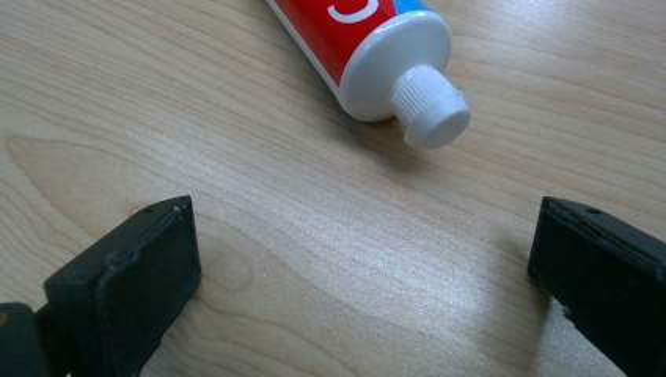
- Along the optical axis, what's the offset from the point at x=420, y=360 to the desk at pixel x=259, y=157?
- 2.7cm
- How far away does the point at x=618, y=101 sit from the point where this was shot?
- 12.5cm
- How far is the toothpaste tube at pixel x=377, y=47 from where the picture was taken?
- 9.1cm
